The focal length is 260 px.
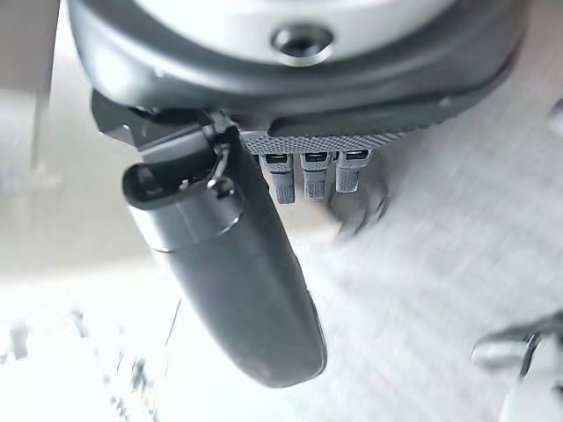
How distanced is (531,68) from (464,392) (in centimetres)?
62.5

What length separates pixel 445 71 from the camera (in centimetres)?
4.8

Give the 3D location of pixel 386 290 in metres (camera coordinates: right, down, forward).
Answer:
(0.249, 0.166, 0.626)

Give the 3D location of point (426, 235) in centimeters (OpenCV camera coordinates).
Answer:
(31.0, 3.1, 56.6)

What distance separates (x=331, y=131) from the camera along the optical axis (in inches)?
2.60

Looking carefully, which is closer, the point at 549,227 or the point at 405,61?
the point at 405,61

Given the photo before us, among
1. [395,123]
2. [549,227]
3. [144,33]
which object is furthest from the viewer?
[549,227]

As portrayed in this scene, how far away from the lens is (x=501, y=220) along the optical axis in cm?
48.9

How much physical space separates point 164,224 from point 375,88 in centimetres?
5.2

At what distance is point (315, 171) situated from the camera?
0.165 metres

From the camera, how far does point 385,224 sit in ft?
2.009

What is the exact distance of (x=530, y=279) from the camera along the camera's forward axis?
468 millimetres

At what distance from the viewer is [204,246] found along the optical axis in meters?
0.064

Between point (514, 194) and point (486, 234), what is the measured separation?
83mm

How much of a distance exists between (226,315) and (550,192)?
0.608 metres

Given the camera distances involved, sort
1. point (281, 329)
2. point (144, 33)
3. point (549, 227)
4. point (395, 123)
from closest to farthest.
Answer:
1. point (144, 33)
2. point (395, 123)
3. point (281, 329)
4. point (549, 227)

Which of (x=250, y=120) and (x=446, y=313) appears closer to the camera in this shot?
(x=250, y=120)

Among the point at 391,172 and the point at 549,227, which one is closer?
the point at 549,227

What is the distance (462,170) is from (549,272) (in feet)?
0.740

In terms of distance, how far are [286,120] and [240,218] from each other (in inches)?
0.99

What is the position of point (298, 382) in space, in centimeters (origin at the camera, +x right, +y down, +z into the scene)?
(0.6, 6.0, 9.7)

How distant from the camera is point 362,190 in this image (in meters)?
0.637

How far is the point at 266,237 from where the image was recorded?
69 mm
